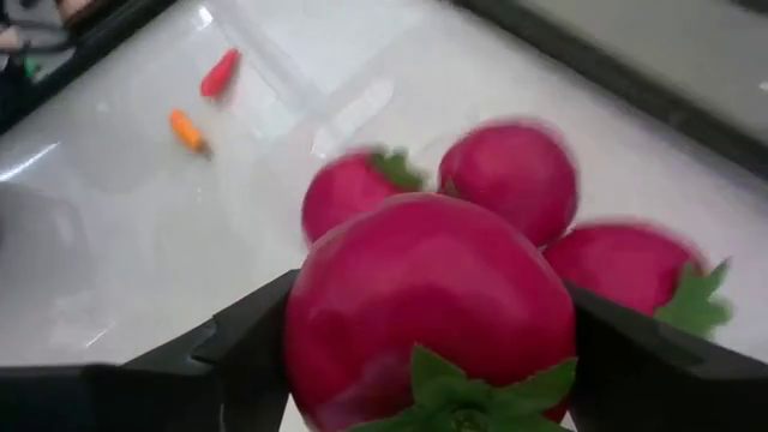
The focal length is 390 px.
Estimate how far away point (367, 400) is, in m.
0.067
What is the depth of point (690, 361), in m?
0.061
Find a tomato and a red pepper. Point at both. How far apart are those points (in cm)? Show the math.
Tomato: pixel (425, 275), depth ≈ 6.6 cm
Red pepper: pixel (214, 83), depth ≈ 32.8 cm
Gap in the image plane ≈ 19.7 cm
Depth gap = 32.8 - 6.6 = 26.2 cm
Distance = √(gap in the image plane² + depth gap²) = √(19.7² + 26.2²) = 32.8 cm
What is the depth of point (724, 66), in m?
0.230
